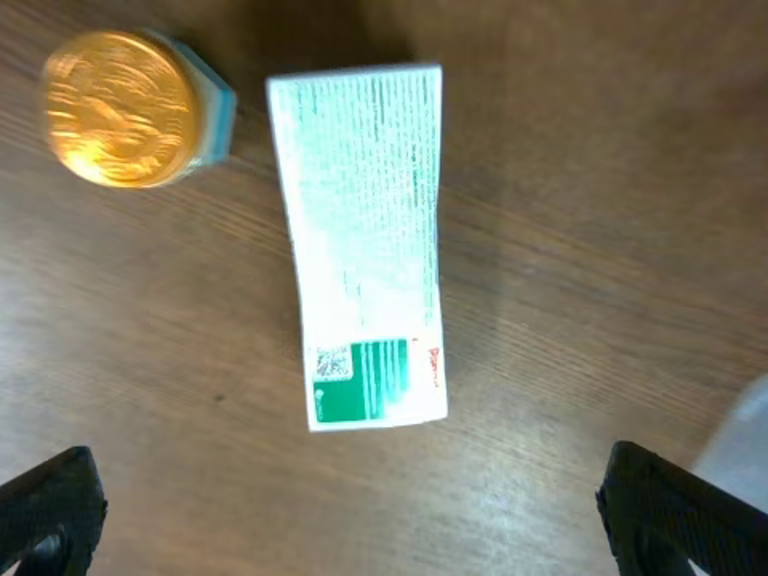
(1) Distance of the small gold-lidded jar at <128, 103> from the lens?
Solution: Roughly 131 millimeters.
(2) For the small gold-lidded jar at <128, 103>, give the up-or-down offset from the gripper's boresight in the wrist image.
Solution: Target offset 57 millimeters up.
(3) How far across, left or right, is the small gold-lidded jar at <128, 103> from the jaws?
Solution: Estimate: 57 millimeters to the left.
